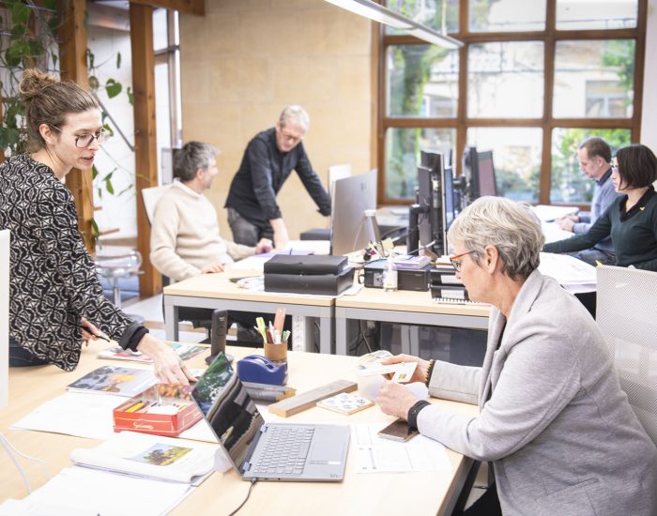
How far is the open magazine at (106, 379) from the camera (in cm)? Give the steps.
Endpoints: (67, 388), (156, 380)
Real span ≈ 25.3 cm
Apparent span = √((156 - 67)² + (388 - 380)²) = 89 px
Focal length ≈ 750 px
Depth = focal length × real span / apparent span = 750 × 25.3 / 89 = 213.2 cm
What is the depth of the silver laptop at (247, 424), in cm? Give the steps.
Endpoints: (191, 391), (342, 480)
Real span ≈ 37.9 cm
Apparent span = √((342 - 191)² + (480 - 391)²) = 175 px
Depth = focal length × real span / apparent span = 750 × 37.9 / 175 = 162.4 cm
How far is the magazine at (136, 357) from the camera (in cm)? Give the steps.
Endpoints: (98, 357), (207, 349)
Real span ≈ 35.2 cm
Apparent span = √((207 - 98)² + (357 - 349)²) = 109 px
Depth = focal length × real span / apparent span = 750 × 35.2 / 109 = 242.2 cm
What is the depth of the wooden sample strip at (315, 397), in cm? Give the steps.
Endpoints: (272, 413), (353, 381)
Real span ≈ 23.2 cm
Apparent span = √((353 - 272)² + (413 - 381)²) = 87 px
Depth = focal length × real span / apparent span = 750 × 23.2 / 87 = 200.0 cm
